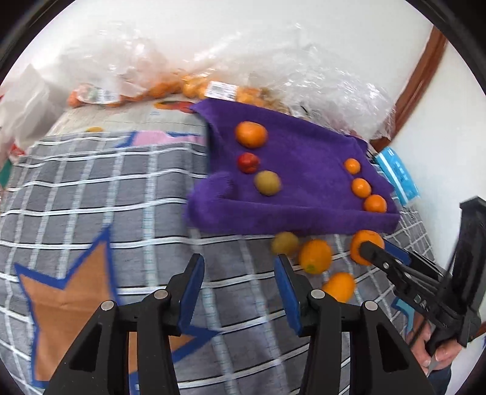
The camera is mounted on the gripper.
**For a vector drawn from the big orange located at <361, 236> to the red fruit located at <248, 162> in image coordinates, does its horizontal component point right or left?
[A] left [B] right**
[A] left

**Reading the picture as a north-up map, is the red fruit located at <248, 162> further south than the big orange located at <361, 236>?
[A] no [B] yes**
[A] no

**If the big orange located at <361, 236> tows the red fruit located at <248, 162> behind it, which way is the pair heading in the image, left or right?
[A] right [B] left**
[A] right

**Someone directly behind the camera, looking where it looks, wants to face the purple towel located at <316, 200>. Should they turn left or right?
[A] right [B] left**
[A] right

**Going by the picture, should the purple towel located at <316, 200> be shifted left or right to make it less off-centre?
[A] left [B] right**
[A] left

